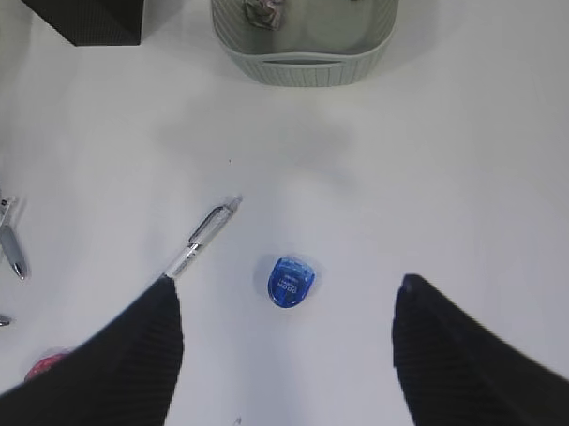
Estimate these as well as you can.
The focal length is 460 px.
Tell me the distance from the viewpoint to the blue sharpener located at (291, 282). 403 mm or so.
How big is the depth gap between pixel (329, 207) and pixel (546, 418)? 363 mm more distance.
the depth at pixel (36, 306)? Depth: 445 mm.
what is distance of pixel (260, 165) to the camera It's about 438 mm away.
Report the depth value at pixel (52, 249). Looks like 451 mm.
Guess how far pixel (475, 149) is from the lens. Roughly 417 mm.
